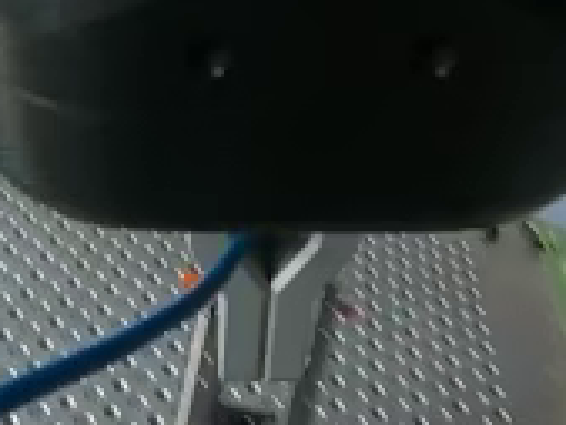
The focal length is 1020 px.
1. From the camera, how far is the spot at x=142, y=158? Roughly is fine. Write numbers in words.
Nine centimetres.
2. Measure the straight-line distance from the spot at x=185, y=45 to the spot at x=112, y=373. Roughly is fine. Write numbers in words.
Thirty-nine centimetres.
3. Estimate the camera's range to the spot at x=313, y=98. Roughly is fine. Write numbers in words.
Nine centimetres.
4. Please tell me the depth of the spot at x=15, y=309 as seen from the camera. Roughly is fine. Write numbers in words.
Forty-nine centimetres.
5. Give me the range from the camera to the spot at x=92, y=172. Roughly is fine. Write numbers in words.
Nine centimetres.
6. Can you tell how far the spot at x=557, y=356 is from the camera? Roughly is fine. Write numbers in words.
Fifty-six centimetres.
